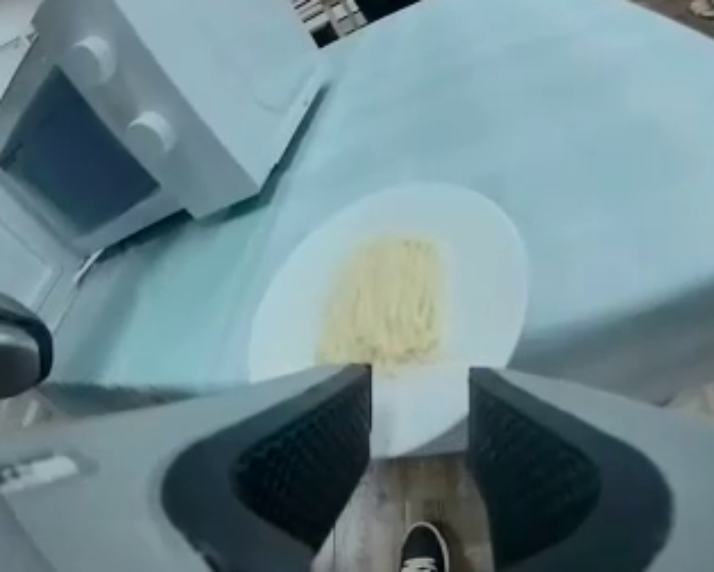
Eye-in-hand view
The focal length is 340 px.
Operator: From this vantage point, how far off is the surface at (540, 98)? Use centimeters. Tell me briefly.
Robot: 20.1 cm or so.
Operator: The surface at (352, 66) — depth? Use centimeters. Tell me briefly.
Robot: 47.7 cm.
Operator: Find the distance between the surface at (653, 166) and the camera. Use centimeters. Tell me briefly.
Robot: Its depth is about 12.8 cm.
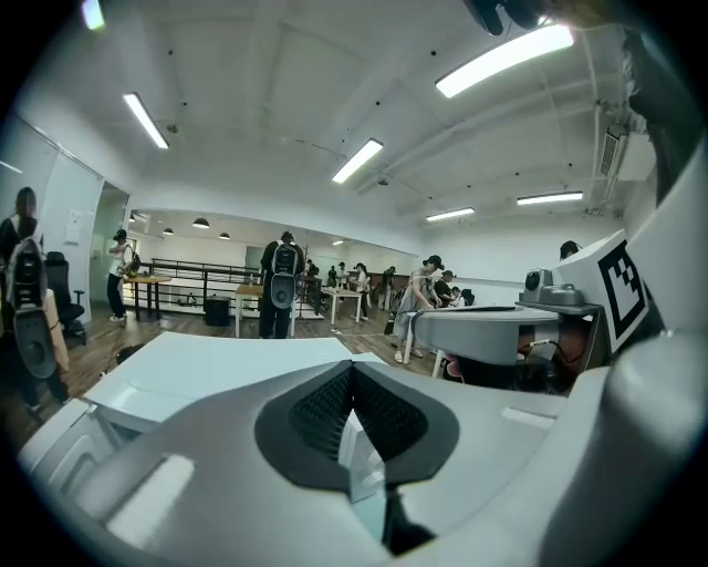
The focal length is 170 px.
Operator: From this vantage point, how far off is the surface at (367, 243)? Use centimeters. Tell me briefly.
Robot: 474.3 cm or so.
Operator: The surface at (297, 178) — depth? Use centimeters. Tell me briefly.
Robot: 346.7 cm.
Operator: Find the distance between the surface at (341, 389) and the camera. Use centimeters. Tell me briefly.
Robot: Its depth is about 8.9 cm.
